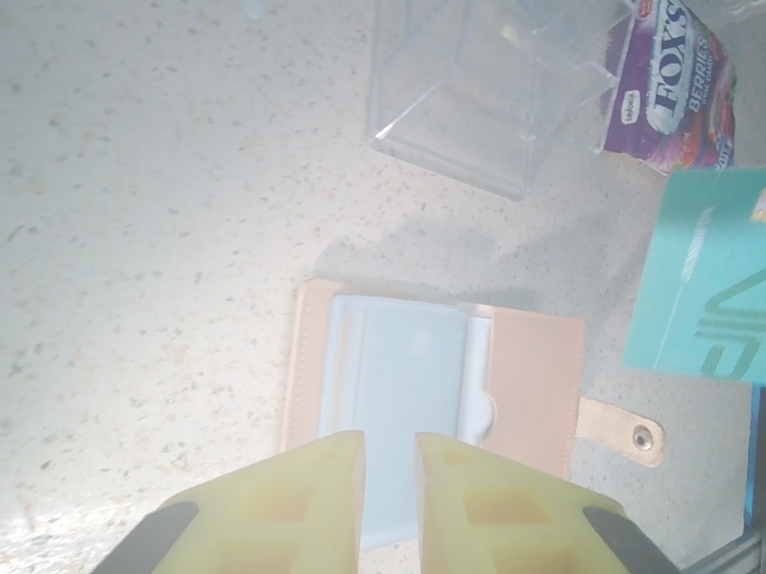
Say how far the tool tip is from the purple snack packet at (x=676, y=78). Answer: 338 mm in a straight line.
